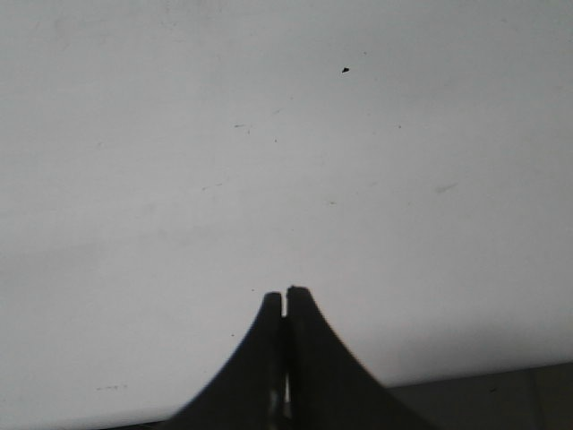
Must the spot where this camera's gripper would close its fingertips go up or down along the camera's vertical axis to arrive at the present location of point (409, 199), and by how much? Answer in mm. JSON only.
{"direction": "up", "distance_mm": 36}

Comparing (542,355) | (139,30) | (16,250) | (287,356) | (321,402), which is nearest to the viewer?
(321,402)

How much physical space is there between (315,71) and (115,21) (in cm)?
17.6

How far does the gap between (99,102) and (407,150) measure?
0.803 feet

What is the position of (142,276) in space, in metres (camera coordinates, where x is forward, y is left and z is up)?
(0.314, 0.100, -0.051)

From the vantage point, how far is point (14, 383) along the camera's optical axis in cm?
29.8

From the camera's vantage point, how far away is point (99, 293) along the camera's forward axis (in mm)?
312

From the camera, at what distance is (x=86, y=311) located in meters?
0.309

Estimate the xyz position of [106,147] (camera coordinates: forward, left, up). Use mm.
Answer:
(344, 137, 44)

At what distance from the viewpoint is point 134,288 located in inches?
12.28

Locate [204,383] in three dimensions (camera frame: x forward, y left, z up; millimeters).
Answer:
(293, 52, -118)

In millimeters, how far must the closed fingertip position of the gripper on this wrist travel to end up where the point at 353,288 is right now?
196

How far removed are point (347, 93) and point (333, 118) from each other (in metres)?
0.024

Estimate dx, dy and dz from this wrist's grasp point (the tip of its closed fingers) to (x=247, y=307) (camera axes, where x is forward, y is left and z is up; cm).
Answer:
(18.9, 2.8, -3.9)

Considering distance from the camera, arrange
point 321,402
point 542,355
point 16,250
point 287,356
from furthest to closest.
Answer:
point 16,250, point 542,355, point 287,356, point 321,402

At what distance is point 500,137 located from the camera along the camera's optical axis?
33.0 cm

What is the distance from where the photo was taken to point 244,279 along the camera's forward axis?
31.1 cm

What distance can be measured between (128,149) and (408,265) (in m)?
0.227

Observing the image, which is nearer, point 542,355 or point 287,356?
point 287,356

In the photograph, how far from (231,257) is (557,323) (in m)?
0.222

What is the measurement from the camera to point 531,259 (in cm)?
30.4

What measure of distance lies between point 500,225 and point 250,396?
0.952 feet

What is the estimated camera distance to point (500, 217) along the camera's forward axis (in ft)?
1.028

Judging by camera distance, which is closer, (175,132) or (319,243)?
(319,243)

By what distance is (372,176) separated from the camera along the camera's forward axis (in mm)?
327

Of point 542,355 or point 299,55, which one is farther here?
point 299,55

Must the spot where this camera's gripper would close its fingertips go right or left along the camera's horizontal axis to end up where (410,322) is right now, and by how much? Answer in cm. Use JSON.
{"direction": "right", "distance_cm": 8.2}
